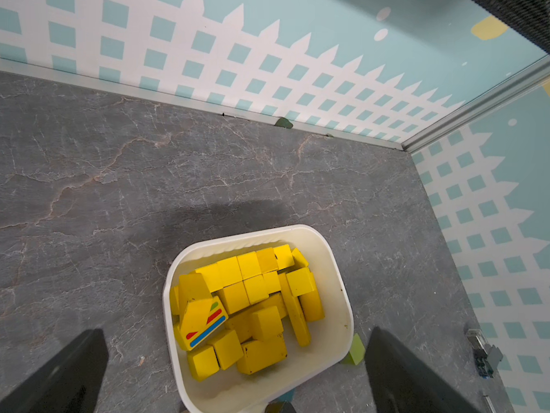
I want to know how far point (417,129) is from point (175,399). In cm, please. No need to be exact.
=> approx. 79 centimetres
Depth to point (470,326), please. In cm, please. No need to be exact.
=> approx. 67 centimetres
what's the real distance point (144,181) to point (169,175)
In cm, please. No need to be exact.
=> approx. 4 centimetres
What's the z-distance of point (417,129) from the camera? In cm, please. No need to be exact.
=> approx. 79 centimetres
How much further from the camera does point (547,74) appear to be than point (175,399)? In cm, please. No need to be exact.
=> approx. 33 centimetres
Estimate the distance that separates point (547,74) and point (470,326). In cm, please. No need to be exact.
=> approx. 51 centimetres
